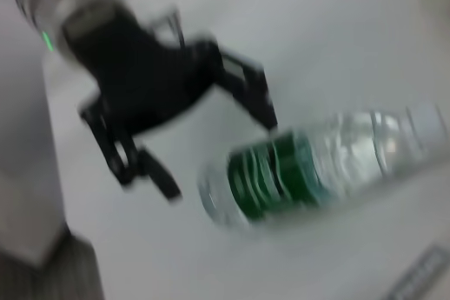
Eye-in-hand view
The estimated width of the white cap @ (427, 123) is 0.020m.
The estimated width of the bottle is 0.055m.
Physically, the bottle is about 0.178m in length.
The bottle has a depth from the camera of 0.356m.
